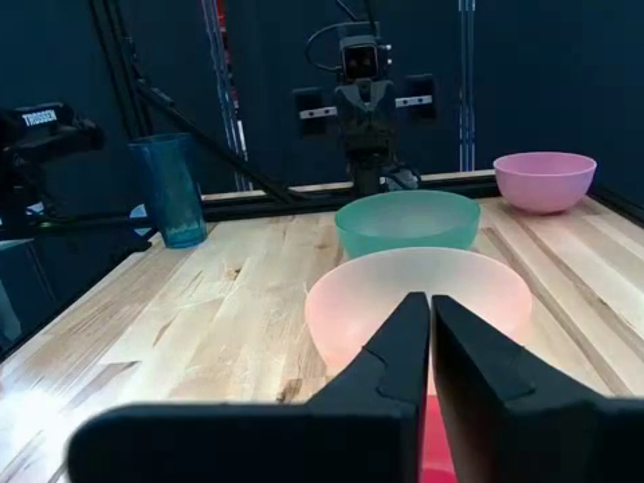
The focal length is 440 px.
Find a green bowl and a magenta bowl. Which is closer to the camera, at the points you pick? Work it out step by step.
Green bowl: at (393, 212), depth ~ 54.5 cm
Magenta bowl: at (542, 179), depth ~ 62.5 cm
Compare the depths: 54.5 < 62.5
Closer to the camera: green bowl
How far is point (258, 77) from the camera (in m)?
1.576
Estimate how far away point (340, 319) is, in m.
0.354
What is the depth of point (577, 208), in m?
0.669
